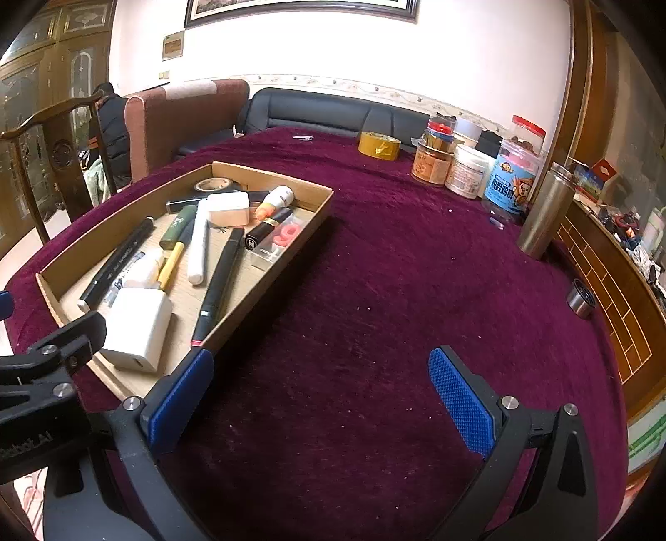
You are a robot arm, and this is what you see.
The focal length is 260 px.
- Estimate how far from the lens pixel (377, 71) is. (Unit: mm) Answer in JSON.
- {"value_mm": 1228}
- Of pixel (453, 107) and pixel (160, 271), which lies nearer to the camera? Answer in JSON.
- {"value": "pixel (160, 271)"}
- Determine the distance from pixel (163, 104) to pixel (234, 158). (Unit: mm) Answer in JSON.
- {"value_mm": 1000}
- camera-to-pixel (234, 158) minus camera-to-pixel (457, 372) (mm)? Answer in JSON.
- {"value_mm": 356}
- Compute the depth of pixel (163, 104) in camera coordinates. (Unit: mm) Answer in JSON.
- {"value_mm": 908}
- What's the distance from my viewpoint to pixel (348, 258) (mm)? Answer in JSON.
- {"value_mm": 261}
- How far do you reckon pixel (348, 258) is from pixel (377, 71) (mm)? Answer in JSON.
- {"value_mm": 1629}
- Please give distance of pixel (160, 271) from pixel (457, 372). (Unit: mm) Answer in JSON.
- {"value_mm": 228}
